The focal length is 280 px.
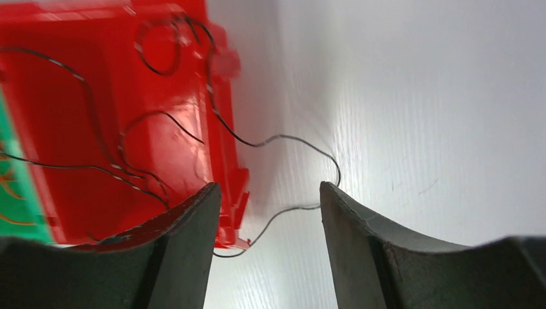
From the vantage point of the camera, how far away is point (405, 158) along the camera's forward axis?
0.225 metres

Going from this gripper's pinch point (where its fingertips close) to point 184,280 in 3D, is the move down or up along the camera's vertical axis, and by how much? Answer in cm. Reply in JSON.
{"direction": "down", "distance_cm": 2.3}

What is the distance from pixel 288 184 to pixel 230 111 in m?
0.080

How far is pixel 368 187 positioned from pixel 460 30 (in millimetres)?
132

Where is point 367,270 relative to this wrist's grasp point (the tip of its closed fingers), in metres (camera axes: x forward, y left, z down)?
(-0.074, -0.028, 0.015)

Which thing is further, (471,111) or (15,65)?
(471,111)

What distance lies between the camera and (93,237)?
0.211m

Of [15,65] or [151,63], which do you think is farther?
[151,63]

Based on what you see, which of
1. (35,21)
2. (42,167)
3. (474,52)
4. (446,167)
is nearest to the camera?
(35,21)

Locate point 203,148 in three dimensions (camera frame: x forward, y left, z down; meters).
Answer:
(0.234, 0.058, -0.006)

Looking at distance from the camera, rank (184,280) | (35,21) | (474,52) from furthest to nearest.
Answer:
(474,52)
(35,21)
(184,280)

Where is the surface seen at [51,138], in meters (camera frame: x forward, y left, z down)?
(0.176, 0.141, -0.011)

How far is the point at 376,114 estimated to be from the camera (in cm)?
21.6

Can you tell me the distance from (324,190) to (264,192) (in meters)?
0.115

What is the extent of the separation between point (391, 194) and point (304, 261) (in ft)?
0.336

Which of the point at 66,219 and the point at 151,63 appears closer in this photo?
the point at 66,219

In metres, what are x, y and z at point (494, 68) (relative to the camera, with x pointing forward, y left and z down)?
(0.198, -0.161, -0.063)

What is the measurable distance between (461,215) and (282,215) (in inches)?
6.08

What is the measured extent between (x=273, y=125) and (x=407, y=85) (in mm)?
106

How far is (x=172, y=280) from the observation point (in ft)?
0.255

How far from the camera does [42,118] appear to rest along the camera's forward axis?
0.169 m

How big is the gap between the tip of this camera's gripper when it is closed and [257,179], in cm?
9.4

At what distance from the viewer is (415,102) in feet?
0.690

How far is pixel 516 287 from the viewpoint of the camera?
0.034 meters

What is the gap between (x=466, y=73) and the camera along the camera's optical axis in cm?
20.1

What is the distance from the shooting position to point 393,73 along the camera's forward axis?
205 millimetres

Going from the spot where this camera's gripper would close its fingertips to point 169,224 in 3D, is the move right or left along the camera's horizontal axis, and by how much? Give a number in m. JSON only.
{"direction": "left", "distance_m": 0.031}
